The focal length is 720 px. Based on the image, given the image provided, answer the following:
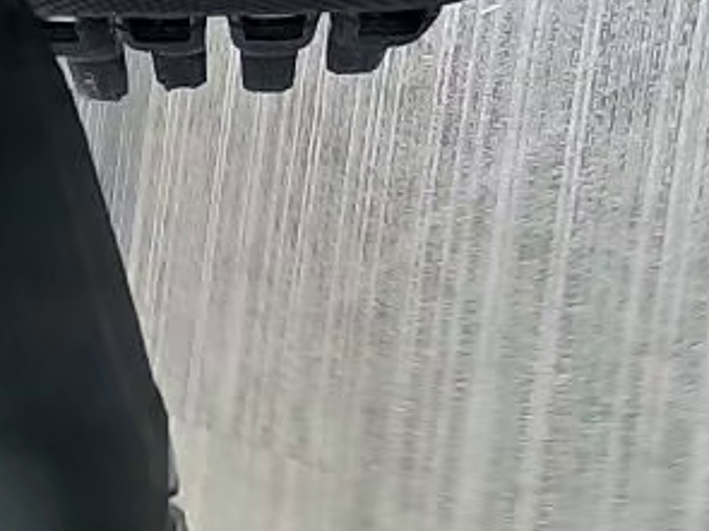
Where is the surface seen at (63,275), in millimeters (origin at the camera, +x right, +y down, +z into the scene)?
(-25, 1, 59)

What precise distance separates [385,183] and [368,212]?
33 mm

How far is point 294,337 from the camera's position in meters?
0.760

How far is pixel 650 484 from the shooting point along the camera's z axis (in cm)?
61.6

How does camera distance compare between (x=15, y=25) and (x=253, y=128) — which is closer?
(x=15, y=25)

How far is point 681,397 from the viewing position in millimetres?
608

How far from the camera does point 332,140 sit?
0.746 metres

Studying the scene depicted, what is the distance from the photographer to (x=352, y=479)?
2.388 feet

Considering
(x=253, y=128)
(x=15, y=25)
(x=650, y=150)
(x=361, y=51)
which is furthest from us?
(x=253, y=128)

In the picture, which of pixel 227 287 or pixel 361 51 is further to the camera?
pixel 227 287

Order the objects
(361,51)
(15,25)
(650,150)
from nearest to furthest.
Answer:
(15,25) → (361,51) → (650,150)

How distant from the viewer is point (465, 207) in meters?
0.685

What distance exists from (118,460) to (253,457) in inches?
29.24

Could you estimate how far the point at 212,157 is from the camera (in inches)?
32.07

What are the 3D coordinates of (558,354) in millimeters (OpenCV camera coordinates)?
(163, 71, 648)

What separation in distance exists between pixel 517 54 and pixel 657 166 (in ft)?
0.491

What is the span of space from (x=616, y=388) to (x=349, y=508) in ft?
0.884

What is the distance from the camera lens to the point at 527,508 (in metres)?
0.657

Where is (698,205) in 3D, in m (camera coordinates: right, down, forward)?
(0.254, -0.048, 0.606)

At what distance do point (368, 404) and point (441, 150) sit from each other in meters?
0.251

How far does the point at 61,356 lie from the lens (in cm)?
5.9

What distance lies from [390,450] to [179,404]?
26.1cm
